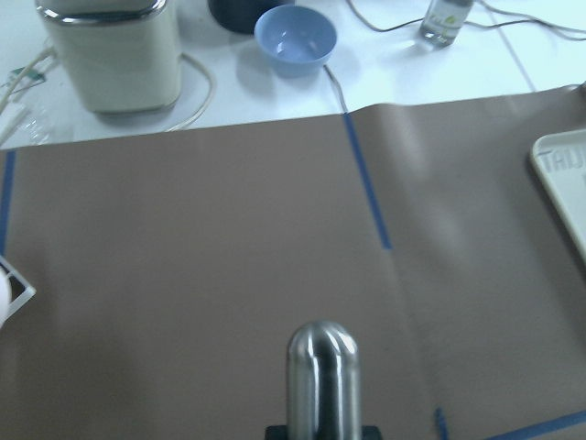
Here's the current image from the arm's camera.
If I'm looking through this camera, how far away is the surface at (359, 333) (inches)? 16.8 in
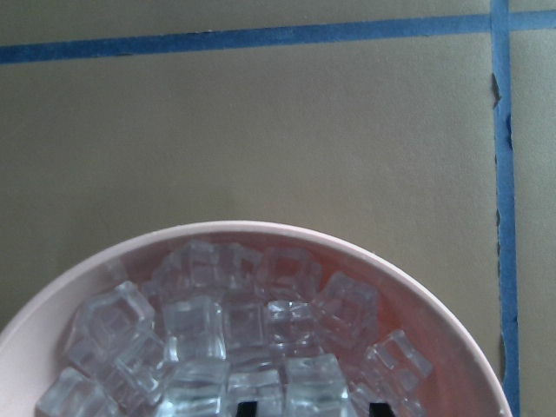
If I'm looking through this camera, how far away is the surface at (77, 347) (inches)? 7.0 in
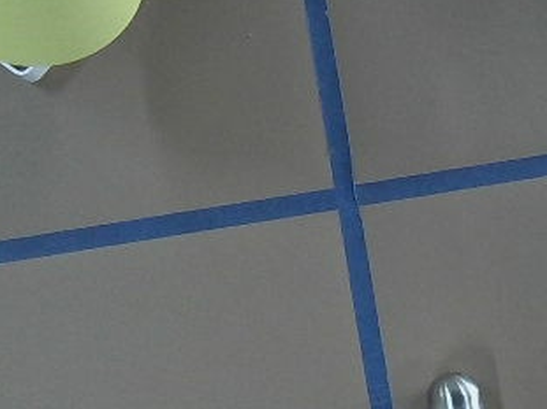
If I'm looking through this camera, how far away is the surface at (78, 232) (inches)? 14.3 in
